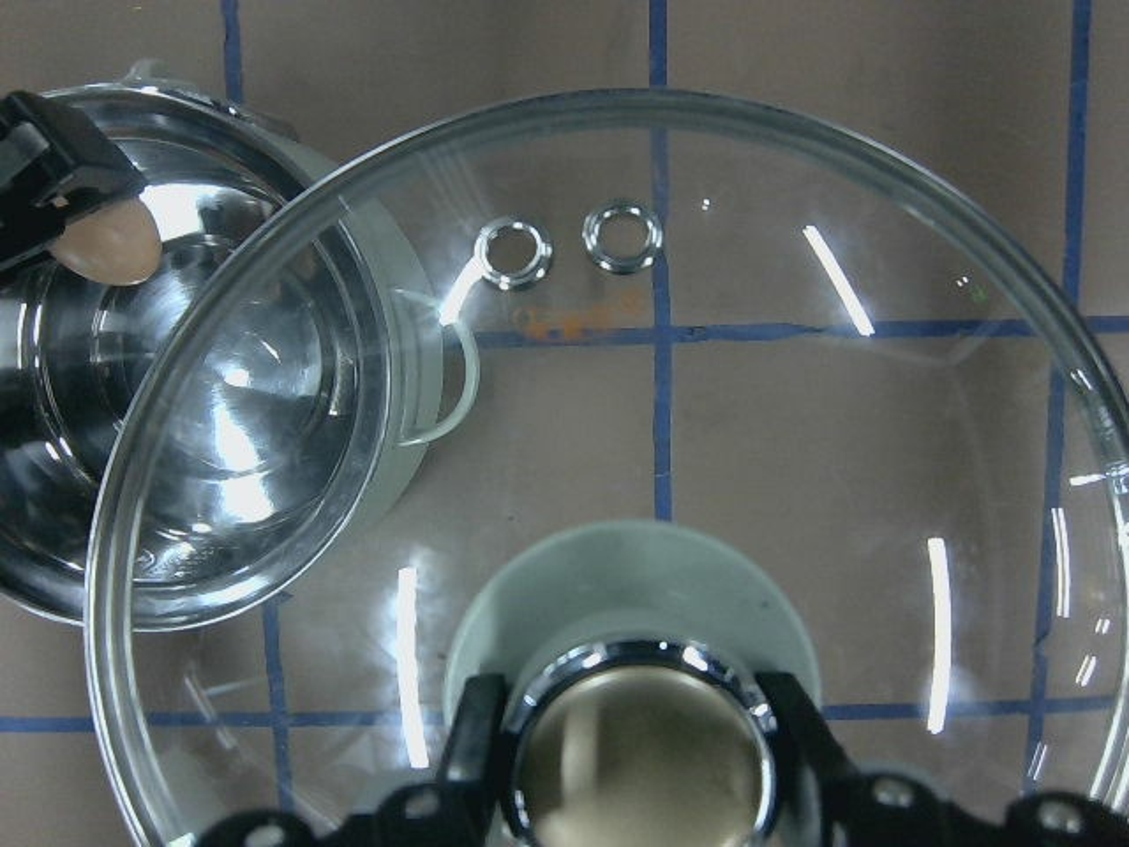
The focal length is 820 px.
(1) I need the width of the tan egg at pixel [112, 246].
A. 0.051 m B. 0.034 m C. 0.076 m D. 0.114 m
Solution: B.
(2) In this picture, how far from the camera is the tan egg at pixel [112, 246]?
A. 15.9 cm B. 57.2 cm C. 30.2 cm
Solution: C.
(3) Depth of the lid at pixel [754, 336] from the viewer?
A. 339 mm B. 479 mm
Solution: B.
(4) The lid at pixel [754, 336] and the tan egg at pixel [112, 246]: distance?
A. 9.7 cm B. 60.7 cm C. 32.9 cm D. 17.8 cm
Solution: C.
